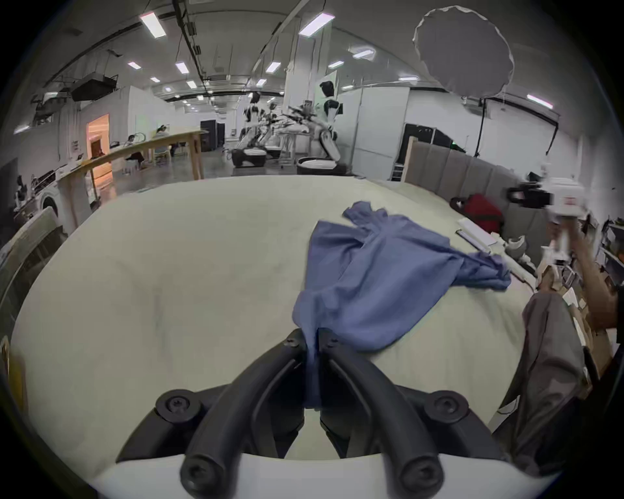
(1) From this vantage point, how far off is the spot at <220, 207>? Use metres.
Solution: 0.51
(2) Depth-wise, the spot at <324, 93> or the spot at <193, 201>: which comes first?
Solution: spot at <193, 201>
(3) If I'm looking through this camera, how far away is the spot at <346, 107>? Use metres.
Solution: 2.98
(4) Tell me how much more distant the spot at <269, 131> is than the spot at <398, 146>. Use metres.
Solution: 1.63
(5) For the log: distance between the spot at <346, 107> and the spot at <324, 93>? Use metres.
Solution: 1.39
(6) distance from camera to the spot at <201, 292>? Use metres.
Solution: 0.25
